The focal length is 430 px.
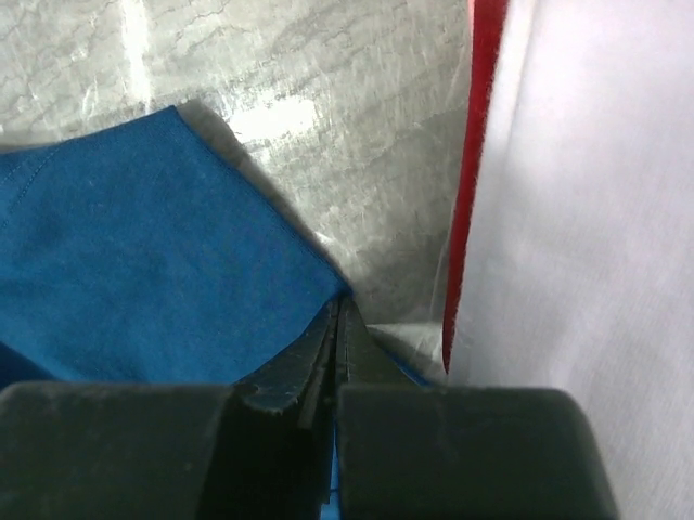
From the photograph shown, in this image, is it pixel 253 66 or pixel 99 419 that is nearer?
pixel 99 419

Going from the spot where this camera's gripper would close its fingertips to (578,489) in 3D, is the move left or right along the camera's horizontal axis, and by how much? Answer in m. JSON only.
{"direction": "right", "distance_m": 0.021}

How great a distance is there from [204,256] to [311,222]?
0.041 meters

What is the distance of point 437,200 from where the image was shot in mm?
130

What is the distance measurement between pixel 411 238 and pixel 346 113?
0.043 m

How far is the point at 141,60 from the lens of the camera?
4.91 inches

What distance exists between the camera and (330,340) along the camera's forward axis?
0.348 feet

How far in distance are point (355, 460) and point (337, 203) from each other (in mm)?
109

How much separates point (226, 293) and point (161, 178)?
0.045 metres

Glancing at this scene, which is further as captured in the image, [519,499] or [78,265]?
[78,265]

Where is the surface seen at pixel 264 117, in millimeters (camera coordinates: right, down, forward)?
(-27, -42, 127)

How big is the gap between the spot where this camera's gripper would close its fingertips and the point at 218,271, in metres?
0.045

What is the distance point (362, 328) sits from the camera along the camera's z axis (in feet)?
0.376

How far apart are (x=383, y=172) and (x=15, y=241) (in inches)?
5.21

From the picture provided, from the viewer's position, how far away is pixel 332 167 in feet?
0.427

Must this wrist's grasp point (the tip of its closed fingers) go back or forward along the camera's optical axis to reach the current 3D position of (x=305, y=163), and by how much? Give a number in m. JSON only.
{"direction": "back", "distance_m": 0.018}

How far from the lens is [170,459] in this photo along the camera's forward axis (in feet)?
0.099

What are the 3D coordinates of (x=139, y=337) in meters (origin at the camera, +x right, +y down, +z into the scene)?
(-0.086, 0.032, 0.167)

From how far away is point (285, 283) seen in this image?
148mm

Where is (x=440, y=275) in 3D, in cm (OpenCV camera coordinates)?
(2.8, 0.6, 14.0)

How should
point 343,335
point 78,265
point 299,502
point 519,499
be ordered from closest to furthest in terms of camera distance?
1. point 519,499
2. point 299,502
3. point 343,335
4. point 78,265

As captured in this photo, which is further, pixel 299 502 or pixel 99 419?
pixel 299 502

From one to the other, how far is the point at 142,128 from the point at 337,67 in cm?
6.3

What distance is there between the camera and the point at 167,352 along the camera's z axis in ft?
0.553

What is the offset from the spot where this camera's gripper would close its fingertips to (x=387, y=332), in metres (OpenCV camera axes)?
(0.017, 0.008, 0.002)

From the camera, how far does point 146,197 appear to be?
0.140m

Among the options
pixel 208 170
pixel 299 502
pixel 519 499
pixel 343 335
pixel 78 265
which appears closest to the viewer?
pixel 519 499
